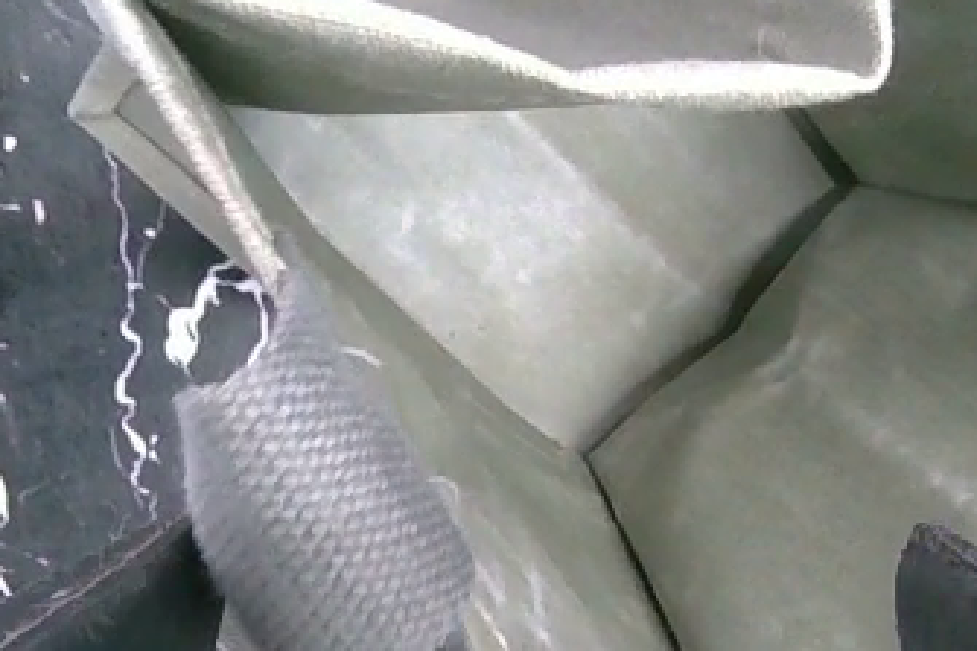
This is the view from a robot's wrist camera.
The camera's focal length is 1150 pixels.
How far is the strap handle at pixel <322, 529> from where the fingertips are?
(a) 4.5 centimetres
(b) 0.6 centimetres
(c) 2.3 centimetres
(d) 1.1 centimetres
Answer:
(a) 4.5 centimetres
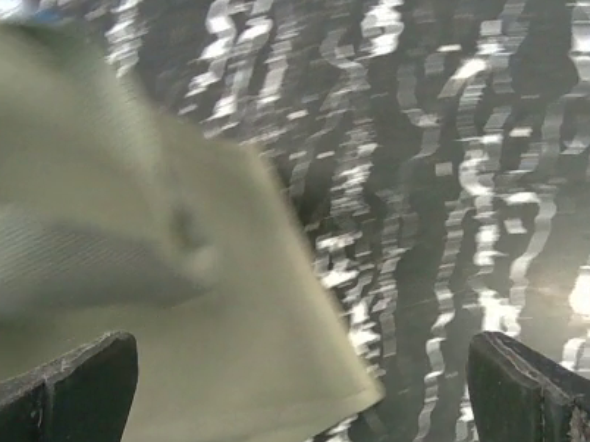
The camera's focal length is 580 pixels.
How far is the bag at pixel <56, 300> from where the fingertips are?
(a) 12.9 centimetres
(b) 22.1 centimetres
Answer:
(a) 12.9 centimetres
